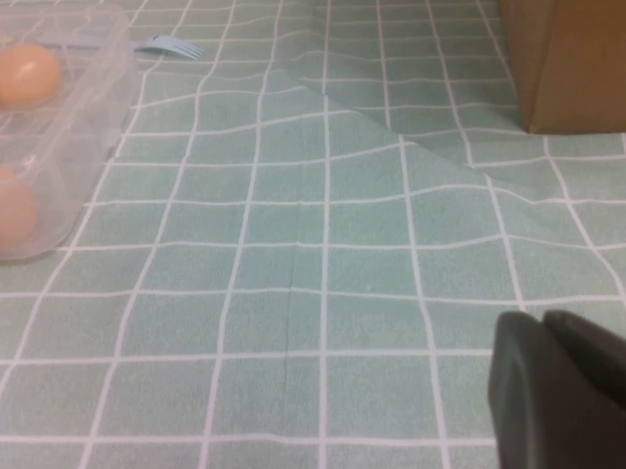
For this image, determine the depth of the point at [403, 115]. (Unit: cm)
Approximately 42.1 cm.
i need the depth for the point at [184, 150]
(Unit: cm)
Approximately 39.6 cm.
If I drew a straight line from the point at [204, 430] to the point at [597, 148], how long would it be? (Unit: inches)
Approximately 11.5 in.
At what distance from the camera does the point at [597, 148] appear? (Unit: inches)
Approximately 15.0 in.
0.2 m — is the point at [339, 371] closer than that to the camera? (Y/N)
N.
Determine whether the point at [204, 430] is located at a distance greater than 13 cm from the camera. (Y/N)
Y.
